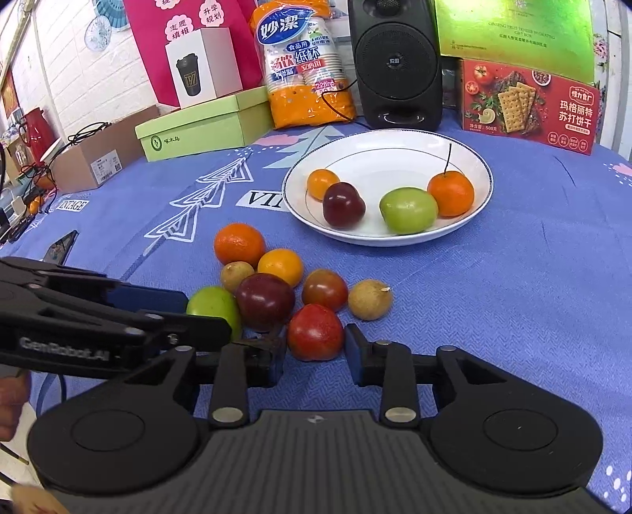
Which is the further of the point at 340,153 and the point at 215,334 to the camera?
the point at 340,153

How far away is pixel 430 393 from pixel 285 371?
0.079 m

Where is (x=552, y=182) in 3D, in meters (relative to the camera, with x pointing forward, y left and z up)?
(0.244, -0.264, 0.084)

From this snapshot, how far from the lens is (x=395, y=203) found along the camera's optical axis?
0.695ft

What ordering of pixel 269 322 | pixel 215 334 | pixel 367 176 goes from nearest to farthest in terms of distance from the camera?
pixel 215 334 < pixel 269 322 < pixel 367 176

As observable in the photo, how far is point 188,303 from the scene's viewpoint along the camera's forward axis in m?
0.179

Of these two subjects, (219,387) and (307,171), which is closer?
(219,387)

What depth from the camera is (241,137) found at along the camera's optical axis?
17.31 inches

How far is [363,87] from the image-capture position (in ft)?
1.220

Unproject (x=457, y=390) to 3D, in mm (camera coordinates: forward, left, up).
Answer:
(61, -34, -33)

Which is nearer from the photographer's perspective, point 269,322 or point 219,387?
point 219,387

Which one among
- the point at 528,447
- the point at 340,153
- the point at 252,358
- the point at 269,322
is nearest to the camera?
the point at 528,447

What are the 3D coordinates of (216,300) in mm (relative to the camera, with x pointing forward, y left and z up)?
(171, 61, -26)

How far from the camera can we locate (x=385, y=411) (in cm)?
5.7

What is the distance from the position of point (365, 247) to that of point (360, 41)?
1.008 ft

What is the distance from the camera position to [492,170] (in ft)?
0.908

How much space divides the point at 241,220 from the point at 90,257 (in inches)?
8.49

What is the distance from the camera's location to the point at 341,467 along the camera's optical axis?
41 millimetres

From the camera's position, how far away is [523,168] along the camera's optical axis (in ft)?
0.884

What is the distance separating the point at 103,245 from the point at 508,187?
1.568 feet

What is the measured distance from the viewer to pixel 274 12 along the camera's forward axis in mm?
359

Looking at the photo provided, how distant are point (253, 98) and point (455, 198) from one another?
38.0cm

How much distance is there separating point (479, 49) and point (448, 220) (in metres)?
0.313
